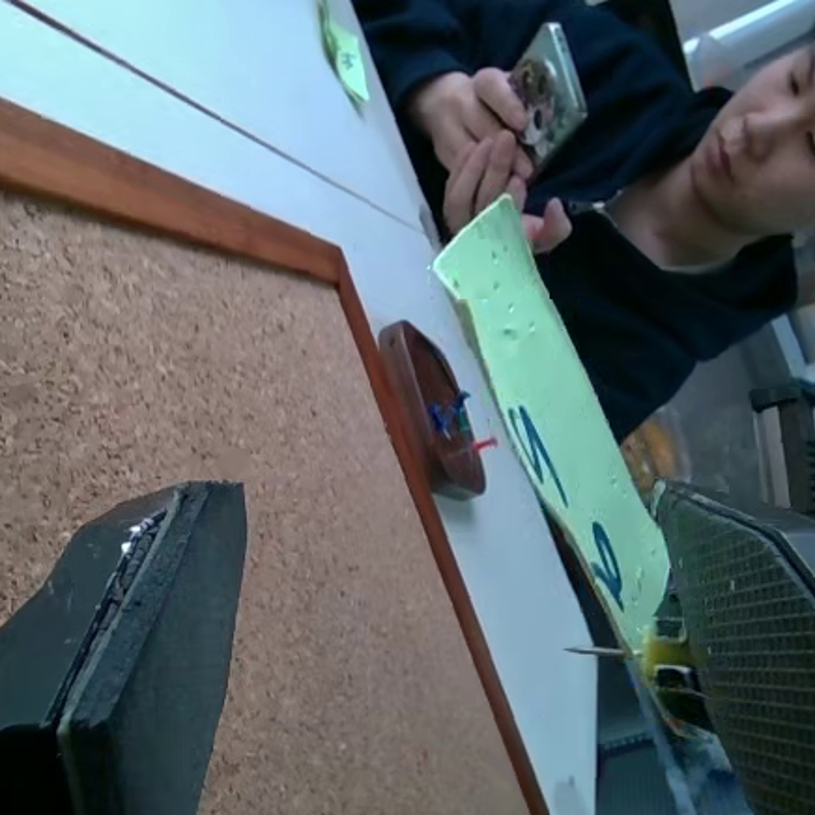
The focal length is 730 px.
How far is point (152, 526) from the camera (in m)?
0.079
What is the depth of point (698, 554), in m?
0.094
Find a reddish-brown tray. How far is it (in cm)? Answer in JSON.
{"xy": [428, 402], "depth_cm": 36.2}
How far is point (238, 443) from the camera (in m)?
0.180
